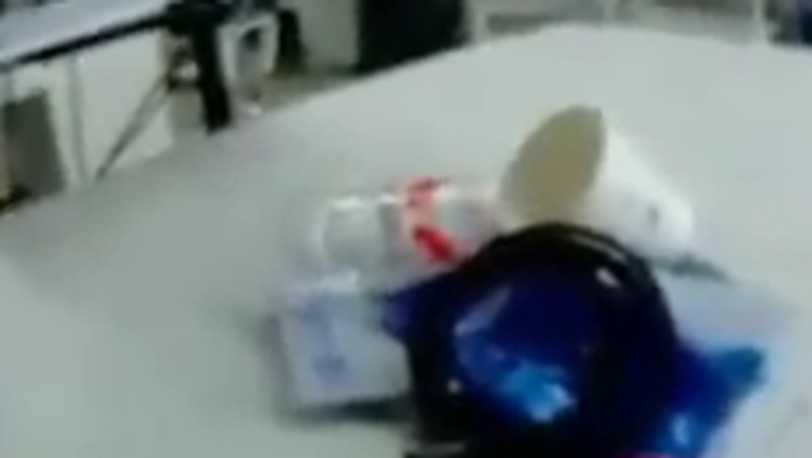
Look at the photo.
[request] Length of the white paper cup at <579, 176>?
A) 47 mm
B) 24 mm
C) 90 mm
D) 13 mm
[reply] C)
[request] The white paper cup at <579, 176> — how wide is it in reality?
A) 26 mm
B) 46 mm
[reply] B)
